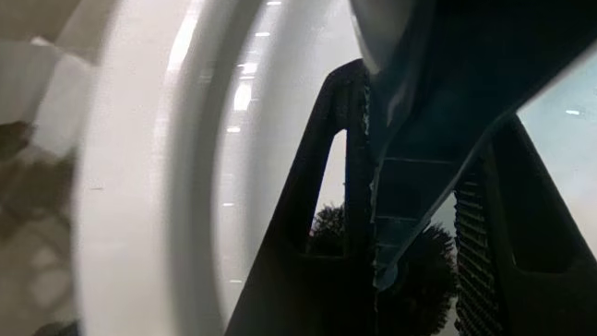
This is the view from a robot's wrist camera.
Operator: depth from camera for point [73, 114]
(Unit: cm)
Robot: 73 cm.
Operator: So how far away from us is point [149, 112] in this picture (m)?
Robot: 0.26 m.
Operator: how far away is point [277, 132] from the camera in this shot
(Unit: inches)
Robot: 14 in.
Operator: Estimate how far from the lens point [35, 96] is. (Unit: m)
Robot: 0.73 m.
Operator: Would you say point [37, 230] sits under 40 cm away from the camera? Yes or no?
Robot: No.
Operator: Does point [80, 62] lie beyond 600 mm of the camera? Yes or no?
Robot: Yes.
